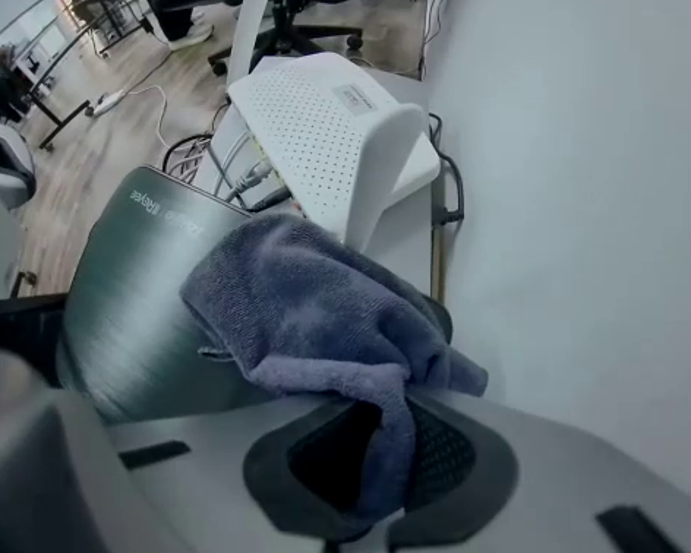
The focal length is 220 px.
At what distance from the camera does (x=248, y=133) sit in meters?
0.181

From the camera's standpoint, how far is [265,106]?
149 mm

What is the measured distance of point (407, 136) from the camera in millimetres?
48

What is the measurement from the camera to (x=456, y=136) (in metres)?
0.250

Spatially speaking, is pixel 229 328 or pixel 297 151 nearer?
pixel 229 328

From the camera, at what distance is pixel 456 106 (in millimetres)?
257

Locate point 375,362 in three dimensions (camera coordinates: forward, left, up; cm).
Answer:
(10.2, -1.4, -4.1)

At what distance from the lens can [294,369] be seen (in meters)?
0.100

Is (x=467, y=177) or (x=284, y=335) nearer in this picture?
(x=284, y=335)

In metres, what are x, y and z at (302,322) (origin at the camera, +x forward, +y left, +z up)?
(0.111, 0.022, -0.023)

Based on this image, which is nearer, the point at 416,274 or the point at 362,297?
the point at 362,297

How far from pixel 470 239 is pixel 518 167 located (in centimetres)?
8.1

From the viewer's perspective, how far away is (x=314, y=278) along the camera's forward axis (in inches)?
4.48

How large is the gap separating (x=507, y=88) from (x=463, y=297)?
0.679 feet

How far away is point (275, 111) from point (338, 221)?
10.6 cm

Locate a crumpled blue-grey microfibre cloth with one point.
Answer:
(309,303)

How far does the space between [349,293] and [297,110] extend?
0.147m

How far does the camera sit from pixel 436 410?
7.0 centimetres

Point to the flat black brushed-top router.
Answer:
(151, 293)
